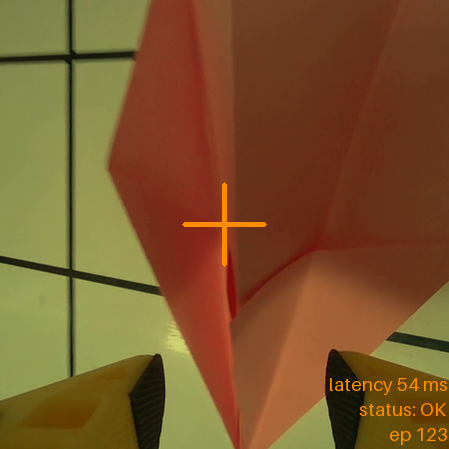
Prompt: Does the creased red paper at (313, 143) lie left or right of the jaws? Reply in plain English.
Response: The creased red paper at (313, 143)? right.

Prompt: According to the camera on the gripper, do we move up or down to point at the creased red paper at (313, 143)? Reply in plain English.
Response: Up, toward the creased red paper at (313, 143).

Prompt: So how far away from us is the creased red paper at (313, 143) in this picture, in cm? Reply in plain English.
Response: I'd estimate 13cm.

